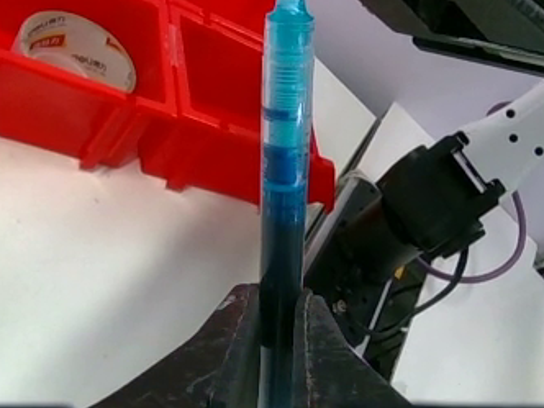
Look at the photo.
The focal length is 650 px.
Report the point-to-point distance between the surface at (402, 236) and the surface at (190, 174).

7.1 inches

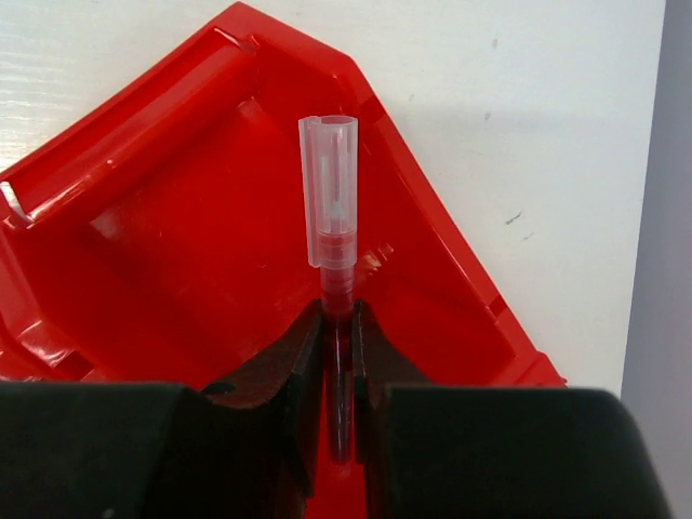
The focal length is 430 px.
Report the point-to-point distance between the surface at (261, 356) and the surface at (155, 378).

2.4 inches

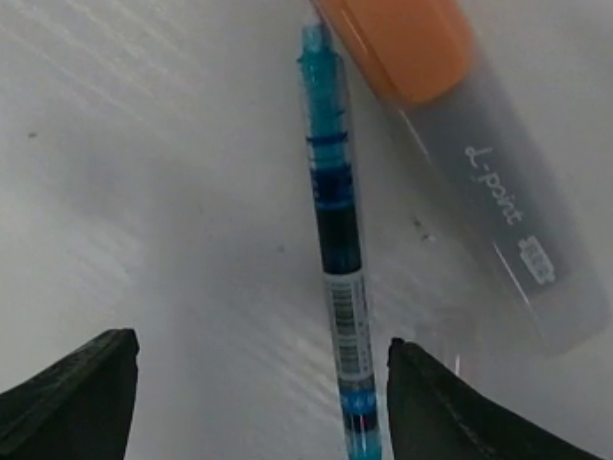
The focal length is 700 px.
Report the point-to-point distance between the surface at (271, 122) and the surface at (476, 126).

1.8 inches

